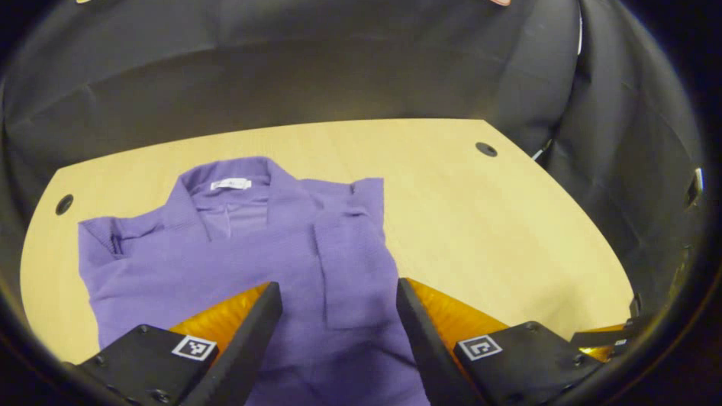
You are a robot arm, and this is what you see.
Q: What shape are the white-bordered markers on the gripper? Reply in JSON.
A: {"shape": "square"}
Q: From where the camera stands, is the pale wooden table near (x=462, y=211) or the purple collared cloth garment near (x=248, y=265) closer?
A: Pretty sure it's the purple collared cloth garment.
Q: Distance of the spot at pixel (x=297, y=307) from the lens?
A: Close to 181 millimetres.
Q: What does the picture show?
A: A purple collared garment is laid out on a pale wooden table with dark fabric behind it, and two black and orange gripper fingers are in the foreground.
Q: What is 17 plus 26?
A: 17 plus 26 is 43.
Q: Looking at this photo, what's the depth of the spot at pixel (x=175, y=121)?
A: The camera is 354 millimetres from the spot at pixel (x=175, y=121).
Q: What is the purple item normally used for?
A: It is normally worn as clothing.
